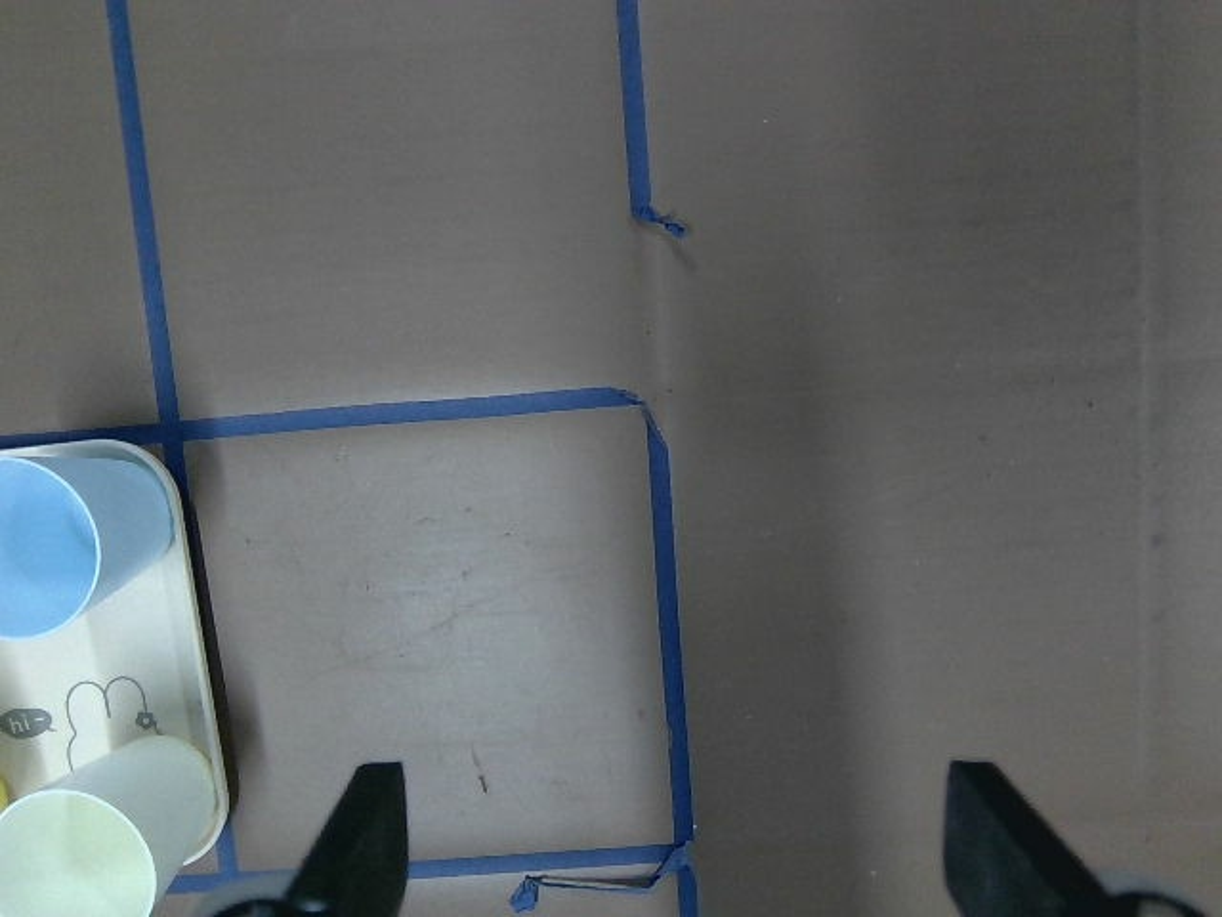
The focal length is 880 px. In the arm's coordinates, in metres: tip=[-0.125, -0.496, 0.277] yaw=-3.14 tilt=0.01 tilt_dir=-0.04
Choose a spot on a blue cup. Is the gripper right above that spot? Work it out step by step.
Blue cup: at (69, 530)
Where the gripper would land: (649, 517)
Offset right in the image ~ -0.285 m
Offset up in the image ~ -0.003 m
Image right, in the arm's axes = (cos(yaw), sin(yaw)) = (cos(-3.14), sin(-3.14)) = (-1.000, -0.002)
Image up, in the arm's axes = (-sin(yaw), cos(yaw)) = (0.002, -1.000)
Move = offset right * image right + offset up * image up = -0.285 * (-1.000, -0.002) + (-0.003) * (0.002, -1.000) = (0.285, 0.004) m
Target = tip + move = (-0.125, -0.496) + (0.285, 0.004) = (0.160, -0.492) m
Distance to move = sqrt(0.285**2 + 0.004**2) = 0.285 m
Lined up (within 0.02 m)? 0.285 >= 0.02, so no
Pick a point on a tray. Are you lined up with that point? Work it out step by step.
Tray: at (111, 679)
Where the gripper would land: (649, 517)
Offset right in the image ~ -0.277 m
Offset up in the image ~ -0.083 m
Image right, in the arm's axes = (cos(yaw), sin(yaw)) = (cos(-3.14), sin(-3.14)) = (-1.000, -0.002)
Image up, in the arm's axes = (-sin(yaw), cos(yaw)) = (0.002, -1.000)
Move = offset right * image right + offset up * image up = -0.277 * (-1.000, -0.002) + (-0.083) * (0.002, -1.000) = (0.277, 0.084) m
Target = tip + move = (-0.125, -0.496) + (0.277, 0.084) = (0.152, -0.412) m
Distance to move = sqrt(0.277**2 + 0.084**2) = 0.289 m
Lined up (within 0.02 m)? 0.289 >= 0.02, so no
